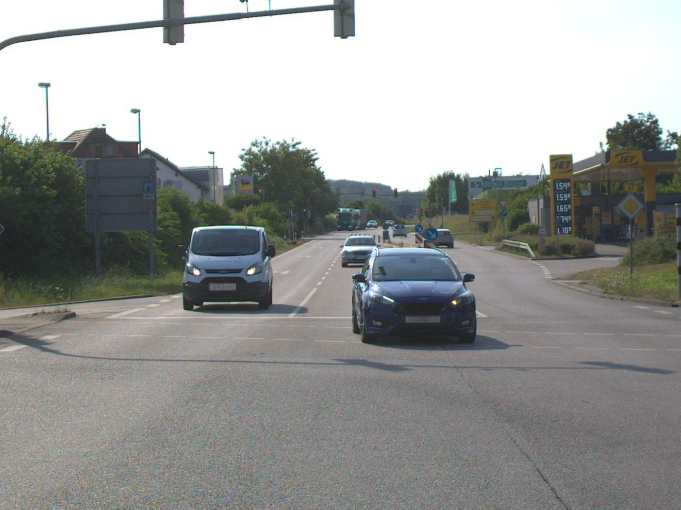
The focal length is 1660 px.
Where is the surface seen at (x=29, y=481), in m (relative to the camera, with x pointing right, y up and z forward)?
(-2.04, -1.48, 10.93)

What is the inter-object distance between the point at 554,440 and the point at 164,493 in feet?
13.2

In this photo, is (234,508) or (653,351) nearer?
(234,508)

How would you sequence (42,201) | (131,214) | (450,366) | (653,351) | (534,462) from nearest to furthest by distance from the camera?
1. (534,462)
2. (450,366)
3. (653,351)
4. (42,201)
5. (131,214)

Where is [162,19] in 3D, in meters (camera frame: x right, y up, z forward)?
(-3.24, 4.27, 30.43)

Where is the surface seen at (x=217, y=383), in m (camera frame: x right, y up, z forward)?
(-1.38, -1.43, 18.67)

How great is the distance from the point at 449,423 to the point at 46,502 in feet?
17.3

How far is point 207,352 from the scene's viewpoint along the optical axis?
2355 centimetres

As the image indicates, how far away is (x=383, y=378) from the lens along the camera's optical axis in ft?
62.9

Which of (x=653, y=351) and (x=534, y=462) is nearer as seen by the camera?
(x=534, y=462)

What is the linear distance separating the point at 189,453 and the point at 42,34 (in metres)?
19.6

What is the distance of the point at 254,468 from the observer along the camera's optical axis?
11.5m

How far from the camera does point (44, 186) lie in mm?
54947

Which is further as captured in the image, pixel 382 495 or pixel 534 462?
pixel 534 462

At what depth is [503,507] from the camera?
9854 mm

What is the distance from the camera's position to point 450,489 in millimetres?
10499

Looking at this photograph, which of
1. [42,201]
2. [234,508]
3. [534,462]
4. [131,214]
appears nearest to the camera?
[234,508]

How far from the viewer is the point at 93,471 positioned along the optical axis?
11.4 metres

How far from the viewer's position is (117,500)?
33.2ft

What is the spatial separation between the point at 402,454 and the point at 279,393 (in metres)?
5.00

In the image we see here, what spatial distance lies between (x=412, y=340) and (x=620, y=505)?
16.5m

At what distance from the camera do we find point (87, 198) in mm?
60980

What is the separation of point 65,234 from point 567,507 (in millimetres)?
47348
